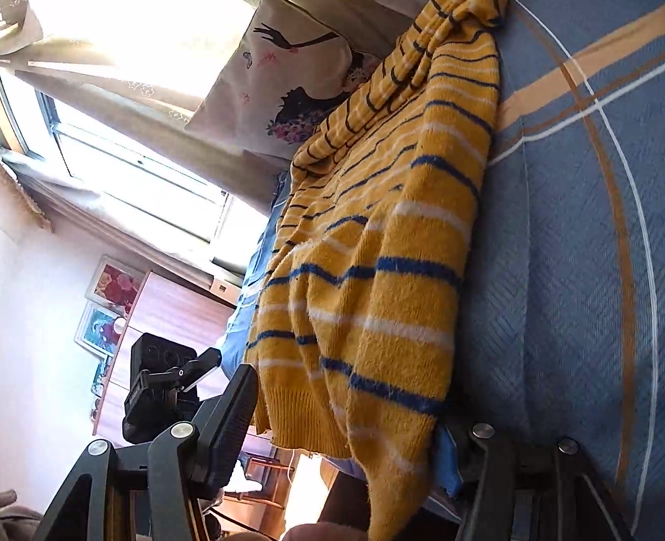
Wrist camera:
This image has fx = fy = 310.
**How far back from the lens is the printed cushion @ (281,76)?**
44.4 centimetres

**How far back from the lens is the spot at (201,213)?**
149.1 centimetres

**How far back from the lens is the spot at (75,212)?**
138.6 centimetres

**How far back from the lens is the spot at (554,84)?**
9.7 centimetres

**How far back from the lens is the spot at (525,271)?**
8.3 centimetres

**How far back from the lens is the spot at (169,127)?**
72.5 centimetres

